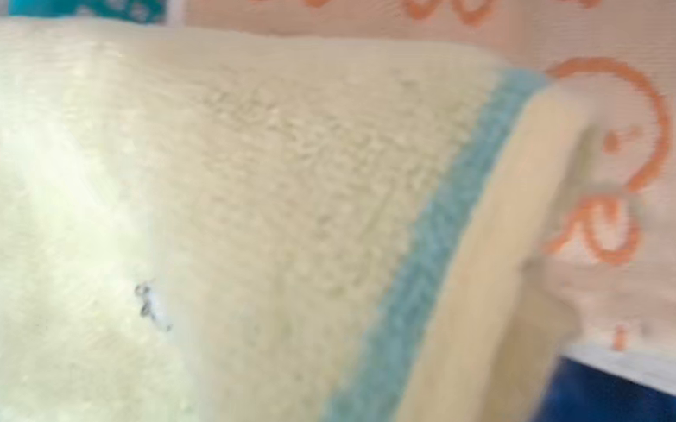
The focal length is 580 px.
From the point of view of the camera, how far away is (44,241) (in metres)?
0.152

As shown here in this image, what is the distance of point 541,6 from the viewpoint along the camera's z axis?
20.6 centimetres

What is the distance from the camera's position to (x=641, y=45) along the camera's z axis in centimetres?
19.4

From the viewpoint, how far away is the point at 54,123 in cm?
13.0

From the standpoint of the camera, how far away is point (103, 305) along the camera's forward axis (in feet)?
0.486

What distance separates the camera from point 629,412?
8.76 inches

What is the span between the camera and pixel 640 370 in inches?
8.16

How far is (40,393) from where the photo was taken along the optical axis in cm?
15.8

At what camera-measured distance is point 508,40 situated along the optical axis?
20.9cm

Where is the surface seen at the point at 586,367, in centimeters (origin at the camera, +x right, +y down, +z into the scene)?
(8.9, 5.1, 22.9)
